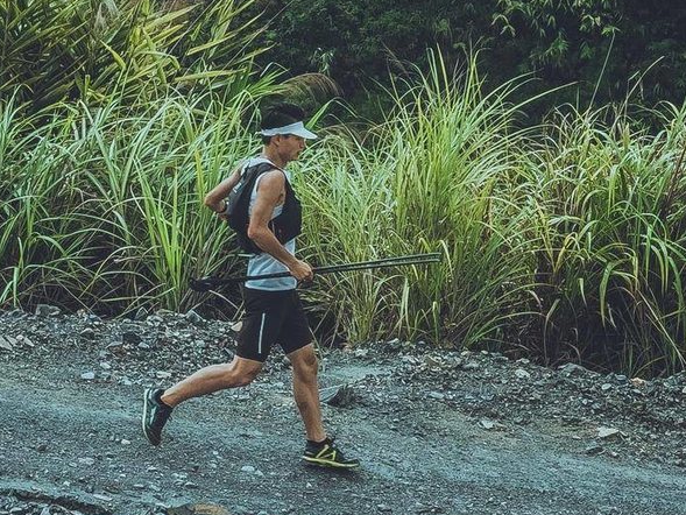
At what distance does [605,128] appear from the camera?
19245mm

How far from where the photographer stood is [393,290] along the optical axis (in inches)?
543

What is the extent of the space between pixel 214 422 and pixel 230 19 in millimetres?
8281

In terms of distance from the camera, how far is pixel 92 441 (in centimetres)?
1004

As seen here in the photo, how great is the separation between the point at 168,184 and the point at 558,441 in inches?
167

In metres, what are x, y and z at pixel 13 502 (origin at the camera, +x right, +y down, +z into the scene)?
(-1.22, 0.91, 8.53)

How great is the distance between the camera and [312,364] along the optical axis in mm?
9751

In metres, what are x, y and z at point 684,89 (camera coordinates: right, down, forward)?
(3.02, -1.49, 20.61)

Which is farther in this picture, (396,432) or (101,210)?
(101,210)

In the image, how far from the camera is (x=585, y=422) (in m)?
11.8

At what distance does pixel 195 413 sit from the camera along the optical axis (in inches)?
443

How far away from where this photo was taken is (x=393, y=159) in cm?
1504

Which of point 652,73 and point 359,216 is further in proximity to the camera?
point 652,73

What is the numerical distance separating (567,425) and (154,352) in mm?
2375

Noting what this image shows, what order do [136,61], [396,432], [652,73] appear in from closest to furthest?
[396,432], [136,61], [652,73]

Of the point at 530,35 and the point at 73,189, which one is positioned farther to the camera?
the point at 530,35

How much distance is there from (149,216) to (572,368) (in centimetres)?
279

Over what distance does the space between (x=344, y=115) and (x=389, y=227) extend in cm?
910

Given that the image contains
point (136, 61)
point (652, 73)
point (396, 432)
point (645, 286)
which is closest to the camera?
point (396, 432)

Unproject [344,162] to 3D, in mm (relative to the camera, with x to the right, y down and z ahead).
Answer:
(7, -614, 15017)

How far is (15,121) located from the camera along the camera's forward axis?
15382 millimetres

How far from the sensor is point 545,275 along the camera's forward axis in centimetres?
1396

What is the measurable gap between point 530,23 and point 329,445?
1233cm
